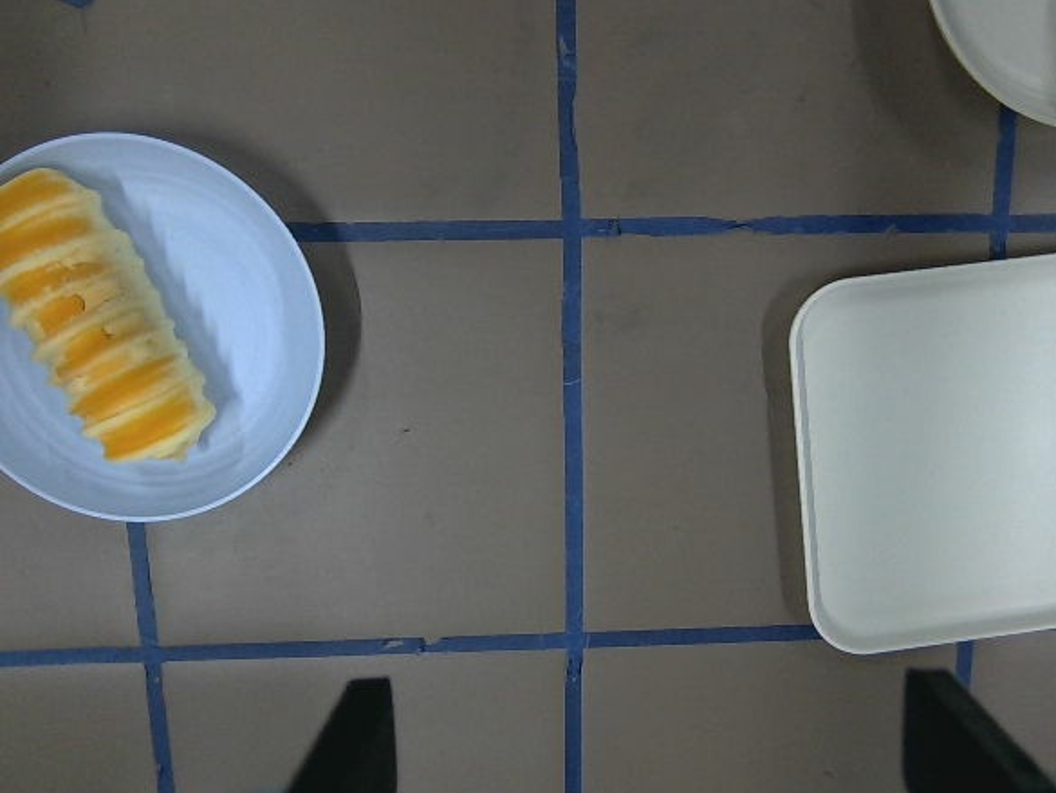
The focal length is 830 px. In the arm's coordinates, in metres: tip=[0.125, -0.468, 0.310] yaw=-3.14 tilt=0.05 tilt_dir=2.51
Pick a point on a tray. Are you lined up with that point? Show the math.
Tray: at (977, 398)
Going straight down, the gripper lands at: (583, 424)
Offset right in the picture ≈ 0.227 m
Offset up in the picture ≈ 0.011 m
Picture right, in the arm's axes = (cos(yaw), sin(yaw)) = (cos(-3.14), sin(-3.14)) = (-1.000, -0.002)
Picture up, in the arm's axes = (-sin(yaw), cos(yaw)) = (0.002, -1.000)
Move = offset right × picture right + offset up × picture up = 0.227 × (-1.000, -0.002) + 0.011 × (0.002, -1.000) = (-0.227, -0.011) m
New position = tip + move = (0.125, -0.468) + (-0.227, -0.011) = (-0.102, -0.479) m
Distance to move = √((-0.227)² + (-0.011)²) = 0.227 m
Lined up (within 0.02 m)? 0.227 ≥ 0.02, so no
